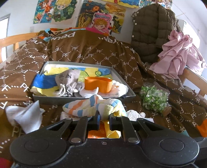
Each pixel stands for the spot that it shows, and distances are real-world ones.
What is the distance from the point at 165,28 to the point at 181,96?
57.9cm

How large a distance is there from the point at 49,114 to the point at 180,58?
2.295 feet

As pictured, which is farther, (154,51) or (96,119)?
(154,51)

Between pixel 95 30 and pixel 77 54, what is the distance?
347 millimetres

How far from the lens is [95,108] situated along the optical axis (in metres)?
0.140

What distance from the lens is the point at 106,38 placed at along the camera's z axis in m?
0.650

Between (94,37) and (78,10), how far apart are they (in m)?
0.558

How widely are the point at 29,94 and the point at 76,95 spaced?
147 millimetres

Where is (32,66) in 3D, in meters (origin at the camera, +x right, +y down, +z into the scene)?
(-0.275, -0.087, 0.287)

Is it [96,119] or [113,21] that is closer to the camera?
[96,119]

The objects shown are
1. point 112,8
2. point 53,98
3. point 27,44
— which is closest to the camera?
point 53,98

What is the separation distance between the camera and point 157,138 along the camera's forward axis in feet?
0.186

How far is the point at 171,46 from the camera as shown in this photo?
52.4cm

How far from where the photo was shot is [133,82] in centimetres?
45.7

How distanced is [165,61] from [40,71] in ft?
2.211

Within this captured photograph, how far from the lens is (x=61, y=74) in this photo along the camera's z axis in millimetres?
335

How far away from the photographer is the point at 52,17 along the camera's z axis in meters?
0.729

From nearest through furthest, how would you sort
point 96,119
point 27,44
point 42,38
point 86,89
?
point 96,119, point 86,89, point 27,44, point 42,38

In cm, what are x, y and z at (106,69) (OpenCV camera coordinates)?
(1.1, -10.6, 51.8)

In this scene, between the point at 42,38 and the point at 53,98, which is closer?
the point at 53,98

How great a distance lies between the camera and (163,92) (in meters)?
0.348

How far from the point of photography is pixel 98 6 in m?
0.780

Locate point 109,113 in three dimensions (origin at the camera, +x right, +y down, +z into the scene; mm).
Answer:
(7, 33, 127)
